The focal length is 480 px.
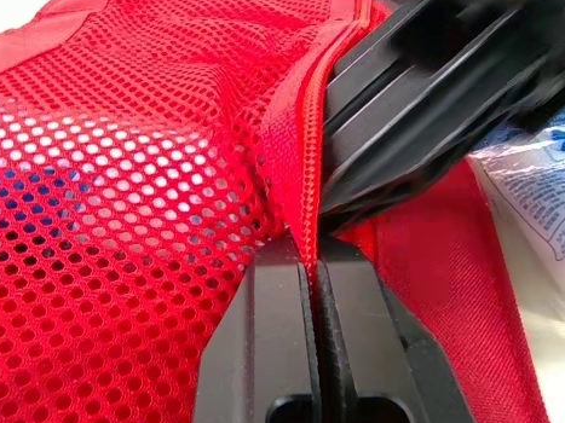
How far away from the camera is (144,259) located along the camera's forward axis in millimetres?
102

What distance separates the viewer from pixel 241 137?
0.118 metres

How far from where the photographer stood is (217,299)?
100 millimetres

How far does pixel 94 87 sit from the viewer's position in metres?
0.141

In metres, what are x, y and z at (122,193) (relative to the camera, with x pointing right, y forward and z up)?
(-0.038, 0.111, 0.004)

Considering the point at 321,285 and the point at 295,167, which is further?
the point at 295,167

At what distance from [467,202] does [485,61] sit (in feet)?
0.151

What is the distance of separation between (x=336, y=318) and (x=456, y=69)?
0.194 ft

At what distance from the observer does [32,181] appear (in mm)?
112

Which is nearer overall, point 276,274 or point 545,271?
point 276,274

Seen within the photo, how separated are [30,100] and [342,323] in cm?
11.5

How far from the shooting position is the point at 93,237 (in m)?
0.104

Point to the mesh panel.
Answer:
(98, 239)

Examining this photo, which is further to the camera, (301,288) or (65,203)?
(65,203)

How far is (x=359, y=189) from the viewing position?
0.096 metres

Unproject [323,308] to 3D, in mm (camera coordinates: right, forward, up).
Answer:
(6, 69, -14)

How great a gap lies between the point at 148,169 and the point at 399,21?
69mm

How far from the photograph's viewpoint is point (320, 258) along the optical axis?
7.3 cm
